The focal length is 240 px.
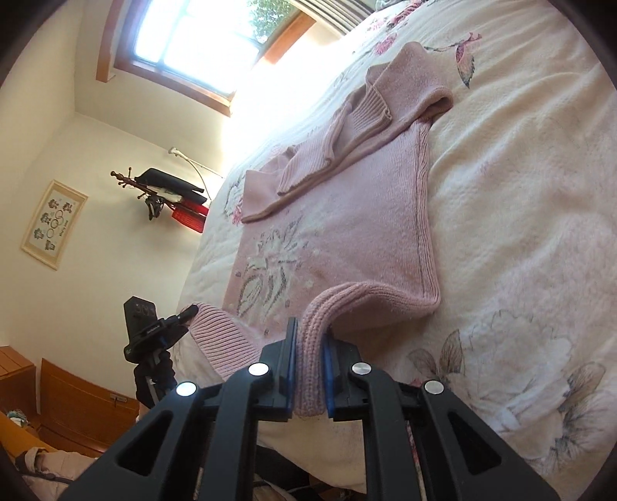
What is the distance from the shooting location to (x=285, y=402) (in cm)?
7.3

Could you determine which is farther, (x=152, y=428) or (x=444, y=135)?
(x=444, y=135)

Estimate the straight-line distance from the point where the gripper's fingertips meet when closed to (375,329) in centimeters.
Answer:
10.2

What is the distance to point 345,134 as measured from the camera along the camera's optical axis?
351 millimetres

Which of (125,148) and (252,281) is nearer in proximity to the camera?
(252,281)

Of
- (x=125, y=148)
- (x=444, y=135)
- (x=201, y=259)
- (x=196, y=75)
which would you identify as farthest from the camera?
(x=125, y=148)

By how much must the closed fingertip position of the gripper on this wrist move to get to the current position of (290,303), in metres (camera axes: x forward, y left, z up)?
(0.193, 0.025, -0.020)

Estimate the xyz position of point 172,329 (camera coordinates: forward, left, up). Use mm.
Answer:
(385, 259, -127)

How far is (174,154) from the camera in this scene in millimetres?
2413

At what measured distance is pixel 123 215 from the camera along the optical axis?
1.93 meters

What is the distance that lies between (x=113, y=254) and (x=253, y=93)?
212.8 cm

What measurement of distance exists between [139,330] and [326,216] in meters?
0.38

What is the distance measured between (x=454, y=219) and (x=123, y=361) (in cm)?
270.0

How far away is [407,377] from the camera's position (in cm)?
16.4

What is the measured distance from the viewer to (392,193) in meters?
0.22

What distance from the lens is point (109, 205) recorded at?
182.1 cm

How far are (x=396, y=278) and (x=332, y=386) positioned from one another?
0.456ft

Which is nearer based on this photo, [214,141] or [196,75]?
[196,75]

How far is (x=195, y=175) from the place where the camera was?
257.0 centimetres

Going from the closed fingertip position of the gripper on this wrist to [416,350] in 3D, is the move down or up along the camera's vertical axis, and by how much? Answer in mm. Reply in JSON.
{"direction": "down", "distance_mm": 34}

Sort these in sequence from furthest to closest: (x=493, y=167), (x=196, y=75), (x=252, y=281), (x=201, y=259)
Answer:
(x=196, y=75) > (x=201, y=259) > (x=252, y=281) > (x=493, y=167)

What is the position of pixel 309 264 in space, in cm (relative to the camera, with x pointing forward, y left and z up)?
(31.6, -0.1, -0.3)

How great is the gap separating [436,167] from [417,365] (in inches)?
6.88

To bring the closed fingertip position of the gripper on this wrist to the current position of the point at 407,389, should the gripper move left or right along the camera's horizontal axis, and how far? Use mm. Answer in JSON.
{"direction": "right", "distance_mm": 37}

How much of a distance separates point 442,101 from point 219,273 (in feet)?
1.87

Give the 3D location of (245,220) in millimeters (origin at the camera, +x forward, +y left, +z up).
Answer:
(538, 148, 99)

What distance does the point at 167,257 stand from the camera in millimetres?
2247
